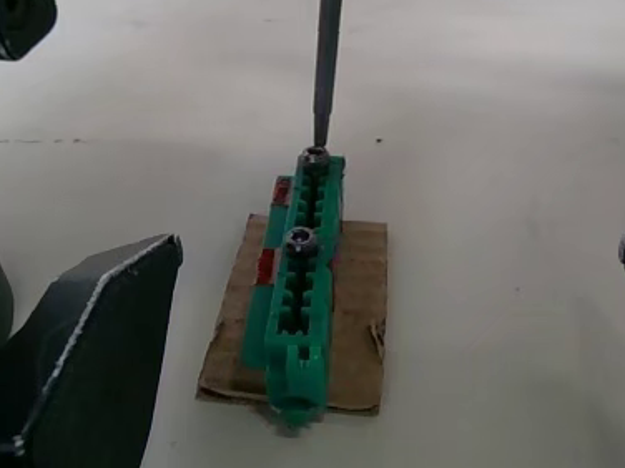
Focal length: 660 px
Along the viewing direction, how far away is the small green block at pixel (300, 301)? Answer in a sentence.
The small green block at pixel (300, 301) is at a depth of 10.0 cm.
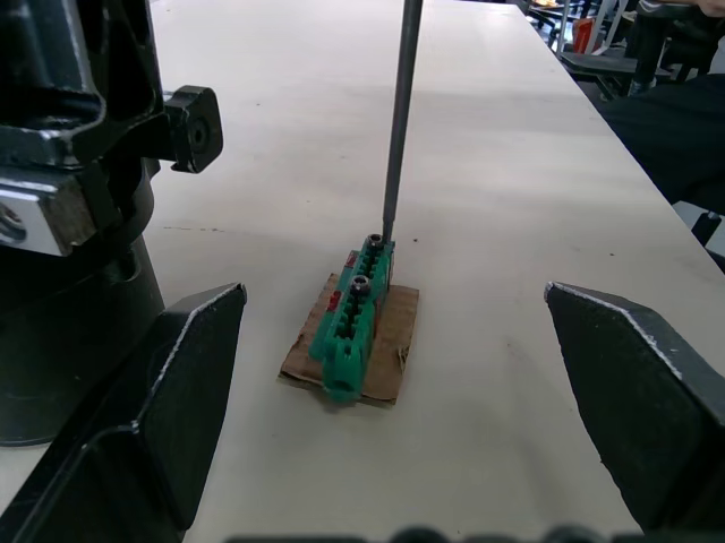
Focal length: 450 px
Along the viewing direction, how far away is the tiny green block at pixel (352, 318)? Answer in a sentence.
The tiny green block at pixel (352, 318) is at a depth of 10.9 cm.
